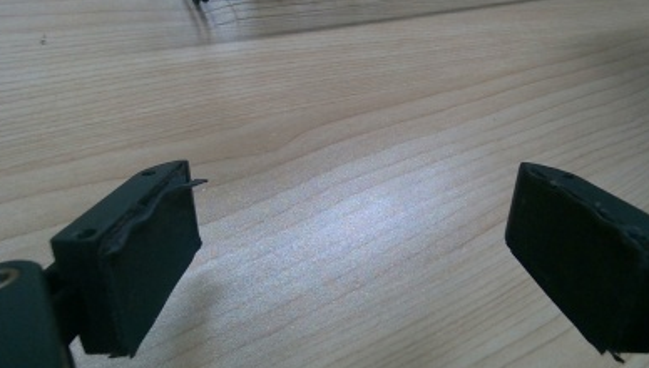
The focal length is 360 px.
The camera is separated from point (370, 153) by 166 mm.
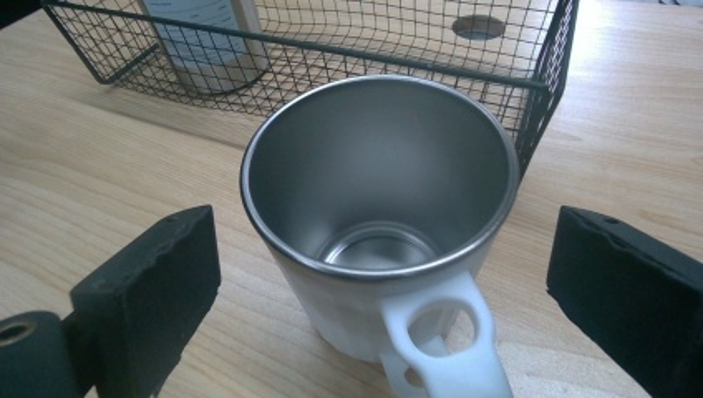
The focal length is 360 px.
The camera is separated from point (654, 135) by 243 mm.
